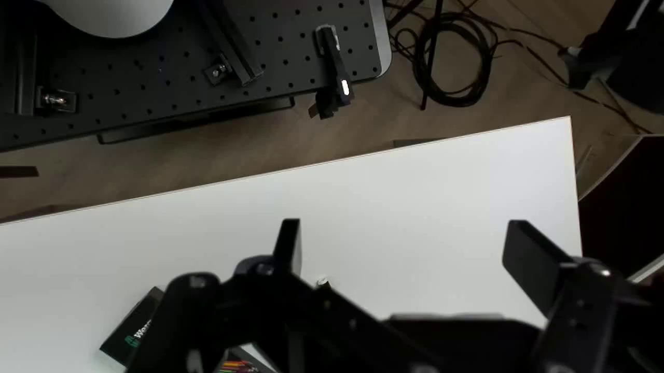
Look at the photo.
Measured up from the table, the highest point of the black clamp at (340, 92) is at 6.3 cm.
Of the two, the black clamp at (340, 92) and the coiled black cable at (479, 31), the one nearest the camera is the black clamp.
